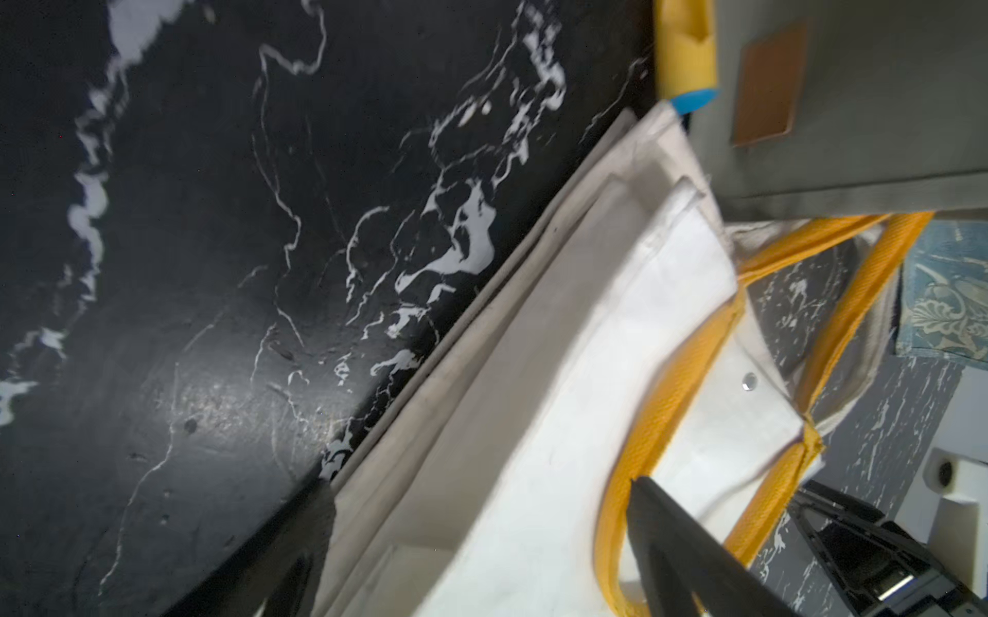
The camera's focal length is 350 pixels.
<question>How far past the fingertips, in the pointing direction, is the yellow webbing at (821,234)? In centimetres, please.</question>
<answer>13 cm.</answer>
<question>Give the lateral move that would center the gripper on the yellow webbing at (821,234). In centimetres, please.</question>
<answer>Right by 19 cm.</answer>
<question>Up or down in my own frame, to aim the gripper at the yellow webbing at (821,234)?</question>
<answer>Up.</answer>
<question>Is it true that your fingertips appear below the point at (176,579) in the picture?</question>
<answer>No.</answer>
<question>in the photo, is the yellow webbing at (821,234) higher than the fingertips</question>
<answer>Yes.</answer>
